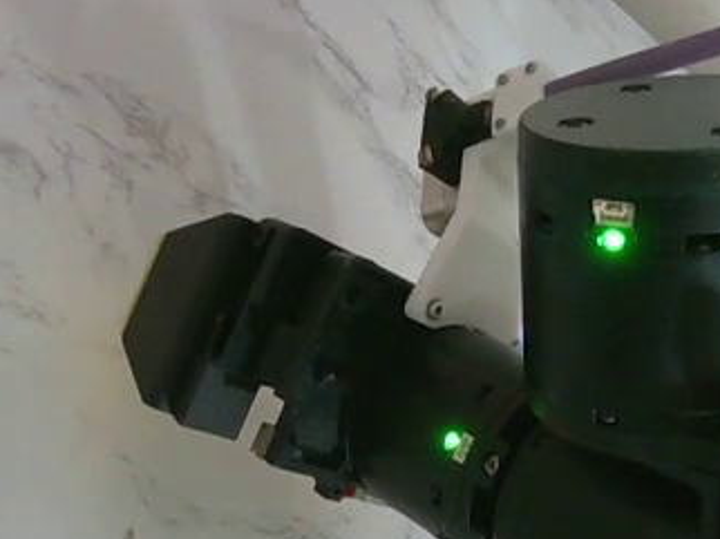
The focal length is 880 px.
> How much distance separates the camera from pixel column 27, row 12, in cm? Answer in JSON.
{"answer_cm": 34.1}
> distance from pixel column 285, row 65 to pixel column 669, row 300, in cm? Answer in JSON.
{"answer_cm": 29.6}
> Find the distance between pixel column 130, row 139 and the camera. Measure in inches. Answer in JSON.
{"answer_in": 13.6}
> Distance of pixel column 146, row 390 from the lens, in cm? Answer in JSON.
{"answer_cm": 24.4}
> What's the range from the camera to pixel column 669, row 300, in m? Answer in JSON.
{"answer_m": 0.148}
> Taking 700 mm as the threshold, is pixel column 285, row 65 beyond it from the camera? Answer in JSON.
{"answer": false}
